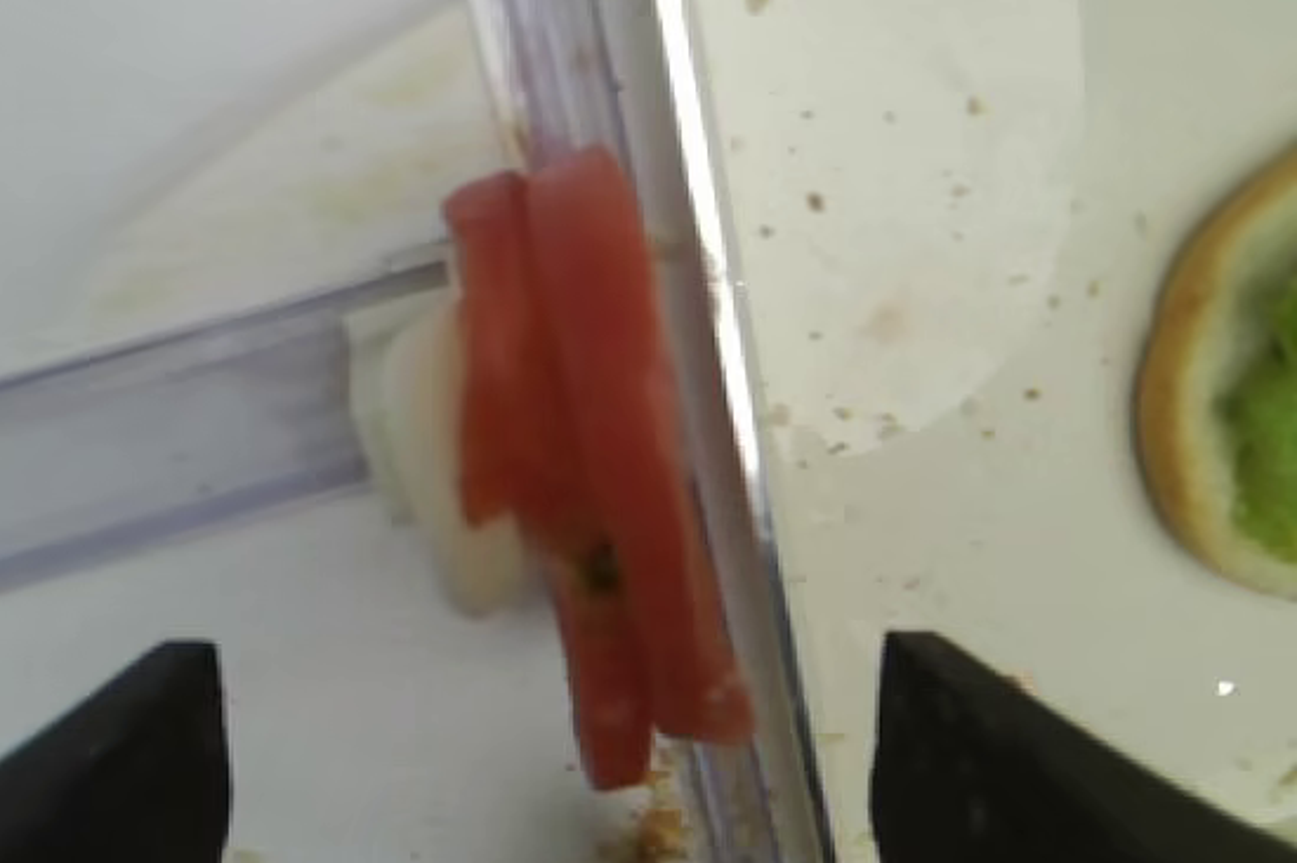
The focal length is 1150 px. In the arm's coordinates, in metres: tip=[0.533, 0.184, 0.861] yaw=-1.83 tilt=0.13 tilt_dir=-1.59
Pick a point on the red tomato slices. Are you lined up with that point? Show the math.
Red tomato slices: pixel (590, 555)
Going straight down, the gripper lands at: (520, 590)
Gap right in the image ~ 0.009 m
Gap up in the image ~ 0.004 m
Image right, in the arm's axes = (cos(yaw), sin(yaw)) = (cos(-1.83), sin(-1.83)) = (-0.256, -0.967)
Image up, in the arm's axes = (-sin(yaw), cos(yaw)) = (0.967, -0.256)
Move = gap right * image right + gap up * image up = 0.009 * (-0.256, -0.967) + 0.004 * (0.967, -0.256) = (0.002, -0.010) m
New position = tip + move = (0.533, 0.184) + (0.002, -0.010) = (0.535, 0.174) m
Distance to move = sqrt(0.002**2 + (-0.010)**2) = 0.010 m
Lined up (within 0.02 m)? 0.010 < 0.02, so yes
